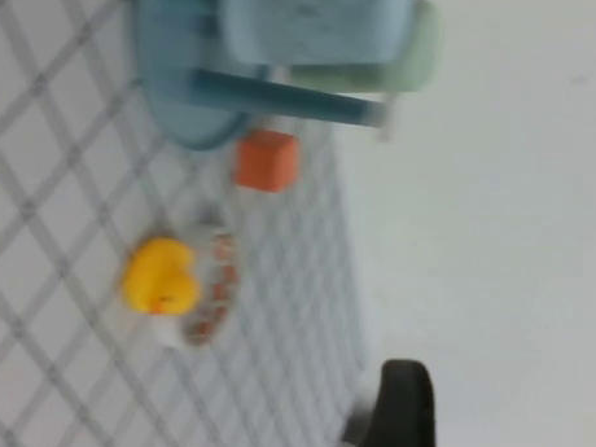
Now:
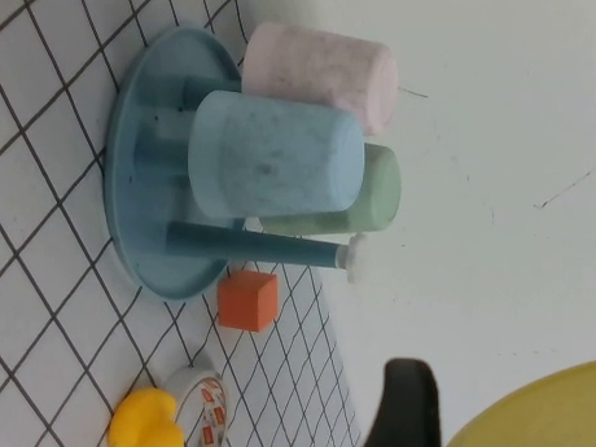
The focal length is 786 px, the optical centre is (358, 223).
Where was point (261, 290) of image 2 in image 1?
[280, 151]
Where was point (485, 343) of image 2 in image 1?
[498, 228]
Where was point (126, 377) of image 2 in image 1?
[143, 225]
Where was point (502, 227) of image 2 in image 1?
[532, 108]
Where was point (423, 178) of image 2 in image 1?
[455, 49]
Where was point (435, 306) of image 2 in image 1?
[452, 186]
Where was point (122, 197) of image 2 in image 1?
[148, 32]
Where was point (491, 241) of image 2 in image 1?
[519, 122]
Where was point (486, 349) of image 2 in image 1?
[498, 233]
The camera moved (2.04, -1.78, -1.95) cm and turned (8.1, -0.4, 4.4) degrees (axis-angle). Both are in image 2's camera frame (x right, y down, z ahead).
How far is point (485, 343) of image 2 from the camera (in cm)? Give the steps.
Match in image 1: (498, 228)
Lens distortion: small
With the camera's turn undone = (498, 228) rotated by (-8.1, 0.4, -4.4) degrees = (509, 329)
Parallax in x = 509 − 485 = 24 px
Pixels from centre = 509 − 358 = 151 px
Depth = (focal length × move right − pixels from centre × move ahead) ÷ parallax = (786 × 2.04 − 151 × (-1.95)) ÷ 24 = (1603.44 − (-294.45)) ÷ 24 = 1897.89 ÷ 24 = 79.1 cm
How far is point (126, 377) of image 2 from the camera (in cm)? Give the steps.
Match in image 1: (143, 225)
Lens distortion: small
With the camera's turn undone = (143, 225) rotated by (-8.1, 0.4, -4.4) degrees = (151, 353)
Parallax in x = 151 − 126 = 25 px
Pixels from centre = 151 − 358 = -207 px
Depth = (focal length × move right − pixels from centre × move ahead) ÷ parallax = (786 × 2.04 − (-207) × (-1.95)) ÷ 25 = (1603.44 − 403.65) ÷ 25 = 1199.79 ÷ 25 = 48.0 cm
